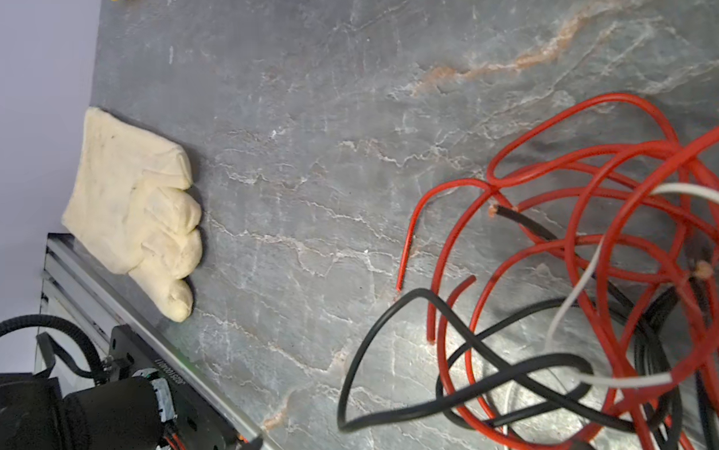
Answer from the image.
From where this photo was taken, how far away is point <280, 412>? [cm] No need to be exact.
28 cm.
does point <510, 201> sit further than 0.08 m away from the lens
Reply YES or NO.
YES.
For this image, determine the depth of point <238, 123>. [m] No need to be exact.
0.31 m.
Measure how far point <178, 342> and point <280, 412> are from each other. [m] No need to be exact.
0.14 m.
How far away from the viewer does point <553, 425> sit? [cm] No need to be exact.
16 cm.
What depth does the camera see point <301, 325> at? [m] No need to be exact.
0.26 m.
